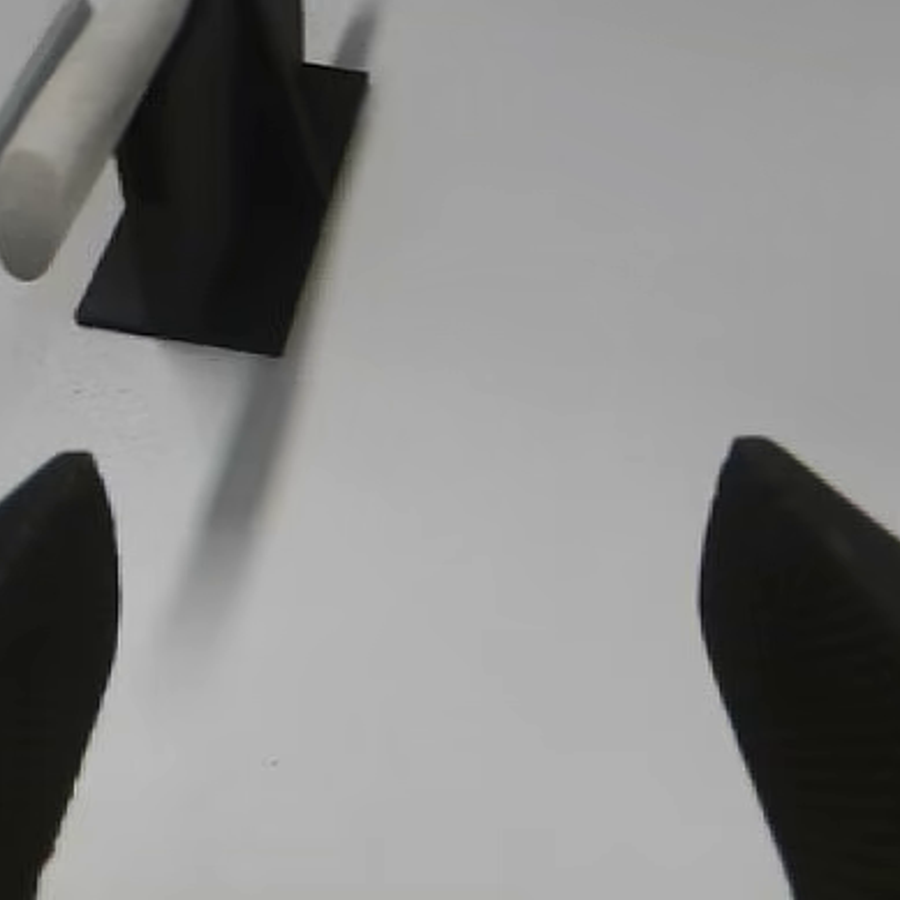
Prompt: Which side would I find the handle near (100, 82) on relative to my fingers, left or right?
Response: left

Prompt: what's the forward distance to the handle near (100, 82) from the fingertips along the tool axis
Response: 7.4 inches

